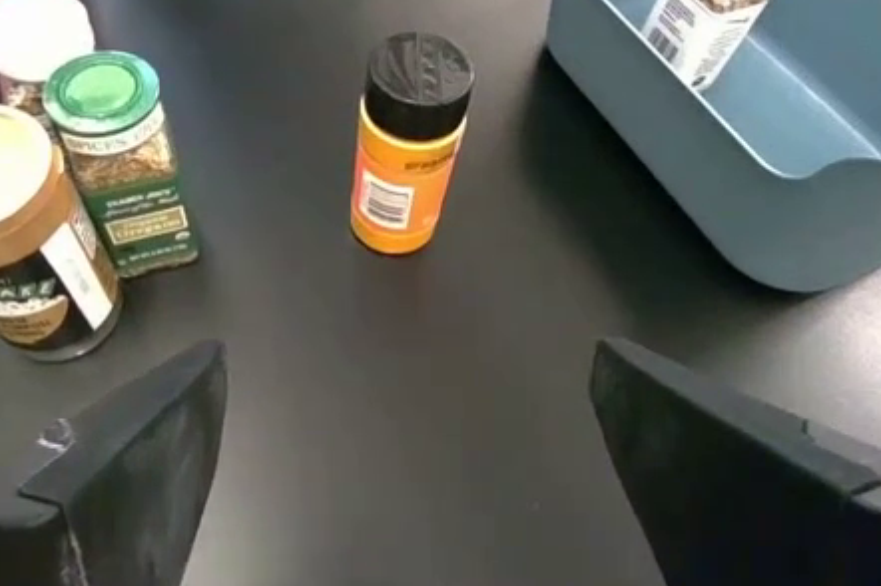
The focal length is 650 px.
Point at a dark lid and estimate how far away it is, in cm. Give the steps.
Location: (419, 84)
Opposite edges: (412, 140), (426, 34)
Size in the image = √((426 − 412)² + (140 − 34)²) = 107 px
Physical size ≈ 4.7 cm
Distance = focal length × physical size ÷ size in the image = 650 × 4.7 ÷ 107 = 28.6 cm
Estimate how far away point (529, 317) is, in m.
0.335
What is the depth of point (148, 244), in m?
0.306
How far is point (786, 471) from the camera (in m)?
0.066
